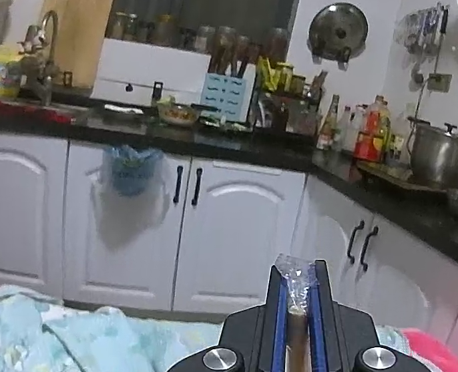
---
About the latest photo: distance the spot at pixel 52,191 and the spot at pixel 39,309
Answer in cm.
Roughly 82cm.

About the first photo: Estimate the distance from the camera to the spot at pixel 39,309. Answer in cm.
Roughly 54cm.

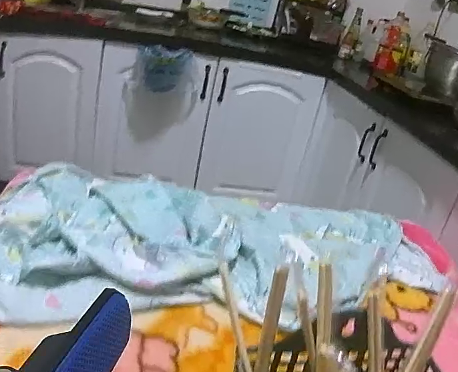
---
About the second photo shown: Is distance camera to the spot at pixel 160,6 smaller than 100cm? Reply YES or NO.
NO.

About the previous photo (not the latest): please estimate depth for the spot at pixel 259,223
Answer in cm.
Roughly 145cm.

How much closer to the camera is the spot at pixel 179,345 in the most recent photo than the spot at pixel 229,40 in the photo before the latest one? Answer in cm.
140cm.

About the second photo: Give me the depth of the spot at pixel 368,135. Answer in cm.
Roughly 117cm.

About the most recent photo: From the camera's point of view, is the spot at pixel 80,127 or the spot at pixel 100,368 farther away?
The spot at pixel 80,127.

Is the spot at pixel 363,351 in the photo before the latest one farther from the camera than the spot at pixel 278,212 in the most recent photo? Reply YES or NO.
NO.

